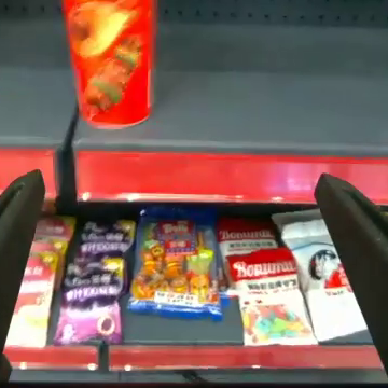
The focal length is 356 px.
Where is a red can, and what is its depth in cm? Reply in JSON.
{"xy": [110, 59], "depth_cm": 26.5}
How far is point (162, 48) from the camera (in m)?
0.425
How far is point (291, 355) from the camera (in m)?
0.606
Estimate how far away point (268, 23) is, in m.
0.496
